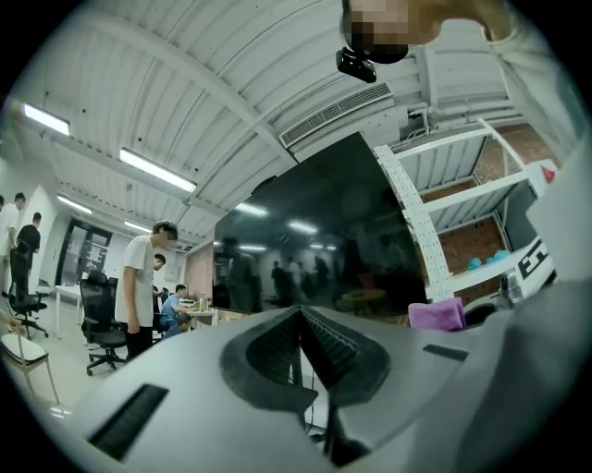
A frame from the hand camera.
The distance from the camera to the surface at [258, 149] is 65.6 in.
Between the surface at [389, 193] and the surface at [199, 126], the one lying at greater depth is the surface at [199, 126].
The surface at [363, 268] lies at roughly 15.9 in from the camera.
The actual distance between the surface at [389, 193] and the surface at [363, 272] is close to 10.5 in.
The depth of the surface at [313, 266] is 20.1 in.
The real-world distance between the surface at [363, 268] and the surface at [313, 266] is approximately 7.1 in.
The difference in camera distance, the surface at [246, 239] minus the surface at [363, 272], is 15.4 in.
